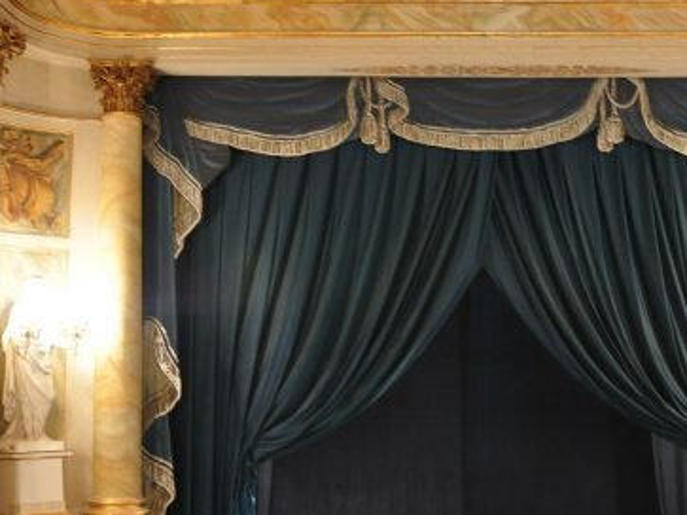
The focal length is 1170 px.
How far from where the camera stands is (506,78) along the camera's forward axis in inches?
331

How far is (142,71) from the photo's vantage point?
812 centimetres

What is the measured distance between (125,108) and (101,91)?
22cm

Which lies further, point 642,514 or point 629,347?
point 642,514

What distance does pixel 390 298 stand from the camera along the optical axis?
8.54 meters

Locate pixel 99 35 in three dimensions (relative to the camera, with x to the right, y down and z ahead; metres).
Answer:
(-1.66, -1.52, 8.17)

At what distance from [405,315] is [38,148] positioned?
279 cm

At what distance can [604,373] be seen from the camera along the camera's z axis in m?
8.46

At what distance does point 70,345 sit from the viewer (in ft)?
25.9

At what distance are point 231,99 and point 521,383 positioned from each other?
499 centimetres

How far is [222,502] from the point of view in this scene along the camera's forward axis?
8277mm

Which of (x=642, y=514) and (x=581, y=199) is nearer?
(x=581, y=199)

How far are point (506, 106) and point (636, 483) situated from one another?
200 inches

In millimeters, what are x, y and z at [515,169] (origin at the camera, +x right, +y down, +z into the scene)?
(1285, -656, 8618)

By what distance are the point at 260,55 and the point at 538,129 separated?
2045 millimetres

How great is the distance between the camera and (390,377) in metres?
8.48

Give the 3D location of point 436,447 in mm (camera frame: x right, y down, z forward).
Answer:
(955, 1947, 11928)

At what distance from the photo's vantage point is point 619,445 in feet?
38.6

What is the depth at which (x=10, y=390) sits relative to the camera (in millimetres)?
7625

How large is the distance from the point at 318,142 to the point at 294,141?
0.57 ft
